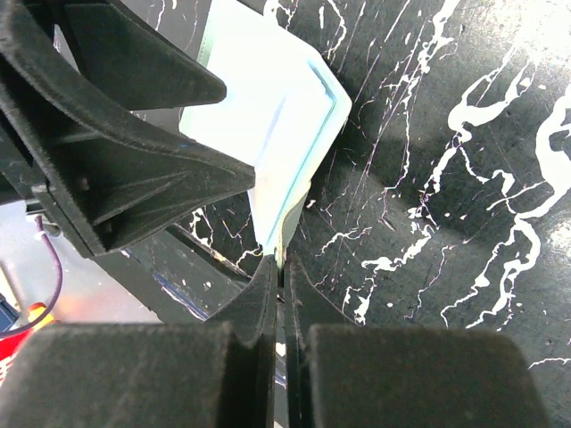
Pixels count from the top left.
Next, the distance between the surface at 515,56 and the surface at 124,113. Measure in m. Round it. 0.17 m
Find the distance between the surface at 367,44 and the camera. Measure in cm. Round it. 19 cm
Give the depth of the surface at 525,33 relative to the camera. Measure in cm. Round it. 16 cm
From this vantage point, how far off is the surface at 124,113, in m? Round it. 0.12 m
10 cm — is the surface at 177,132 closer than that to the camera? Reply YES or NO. NO
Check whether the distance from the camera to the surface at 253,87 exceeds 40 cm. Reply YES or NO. NO
